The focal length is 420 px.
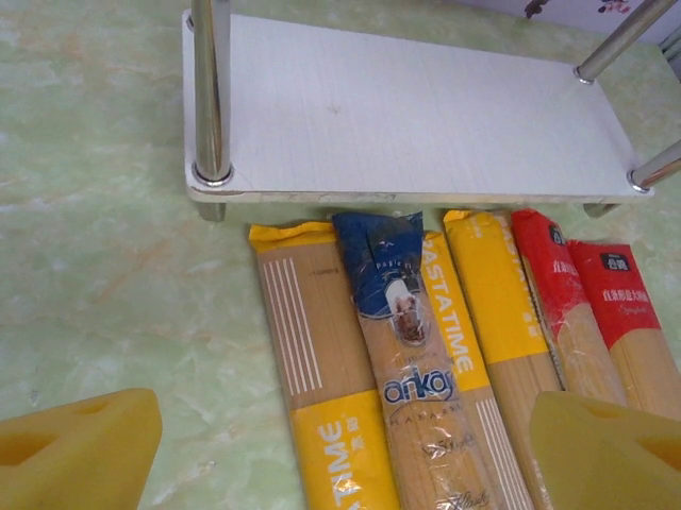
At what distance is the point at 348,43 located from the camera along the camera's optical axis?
42.5cm

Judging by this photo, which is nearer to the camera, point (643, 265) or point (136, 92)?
point (136, 92)

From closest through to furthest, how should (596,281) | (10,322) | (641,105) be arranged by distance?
(10,322)
(596,281)
(641,105)

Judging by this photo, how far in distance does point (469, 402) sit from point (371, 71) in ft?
1.06

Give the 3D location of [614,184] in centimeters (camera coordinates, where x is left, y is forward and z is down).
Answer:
(-30.0, 45.4, -7.7)

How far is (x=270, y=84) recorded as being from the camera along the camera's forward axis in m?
0.37

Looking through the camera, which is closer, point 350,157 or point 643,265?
point 350,157

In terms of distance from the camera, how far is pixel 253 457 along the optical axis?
30.4 centimetres

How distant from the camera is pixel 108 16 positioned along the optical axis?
433 millimetres

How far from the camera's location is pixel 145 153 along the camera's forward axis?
0.38 meters

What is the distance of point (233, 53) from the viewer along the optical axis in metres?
0.38

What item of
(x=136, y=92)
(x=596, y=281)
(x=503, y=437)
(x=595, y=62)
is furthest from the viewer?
(x=595, y=62)

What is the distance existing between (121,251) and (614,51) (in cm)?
57.2

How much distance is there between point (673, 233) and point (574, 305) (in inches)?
11.34

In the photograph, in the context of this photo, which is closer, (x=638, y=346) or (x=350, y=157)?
(x=350, y=157)

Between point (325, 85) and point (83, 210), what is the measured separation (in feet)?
0.78

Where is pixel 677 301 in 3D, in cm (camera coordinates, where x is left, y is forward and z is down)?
(-40.7, 50.0, 5.6)

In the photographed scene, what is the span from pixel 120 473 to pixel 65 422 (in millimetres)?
15

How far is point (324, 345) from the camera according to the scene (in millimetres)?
328

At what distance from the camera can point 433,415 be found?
30.1 cm

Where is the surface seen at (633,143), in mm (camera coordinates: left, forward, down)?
(-435, 614, -165)

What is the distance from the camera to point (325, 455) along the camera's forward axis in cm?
29.5

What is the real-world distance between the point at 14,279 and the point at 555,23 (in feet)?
2.72
